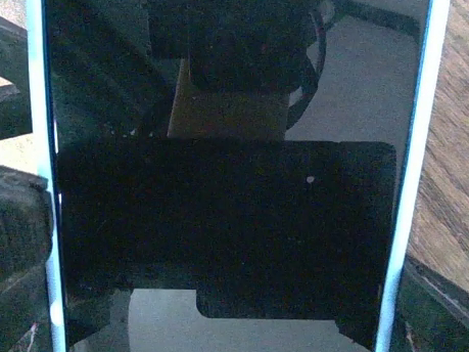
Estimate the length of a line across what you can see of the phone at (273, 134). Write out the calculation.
Actual span ≈ 7.4 cm
Edges: (35, 134), (426, 134)
Span in pixels = 426 − 35 = 391 px
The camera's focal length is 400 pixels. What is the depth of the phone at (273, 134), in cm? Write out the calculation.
Depth = focal length × actual span / span in pixels = 400 × 7.4 / 391 = 7.6 cm
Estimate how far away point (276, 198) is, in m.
0.078
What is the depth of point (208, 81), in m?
0.073
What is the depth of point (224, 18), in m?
0.070
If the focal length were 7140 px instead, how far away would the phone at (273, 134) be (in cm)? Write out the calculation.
Depth = focal length × actual span / span in pixels = 7140 × 7.4 / 391 = 135.1 cm
